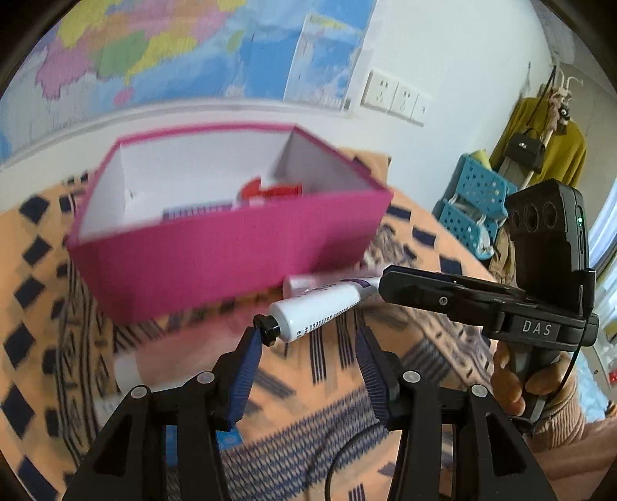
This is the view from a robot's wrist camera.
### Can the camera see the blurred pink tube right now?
Yes.

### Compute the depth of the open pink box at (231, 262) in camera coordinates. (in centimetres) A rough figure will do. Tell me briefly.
Depth: 19 centimeters.

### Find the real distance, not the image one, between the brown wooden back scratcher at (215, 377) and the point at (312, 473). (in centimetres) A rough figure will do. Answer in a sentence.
I can't tell, because I don't see any brown wooden back scratcher.

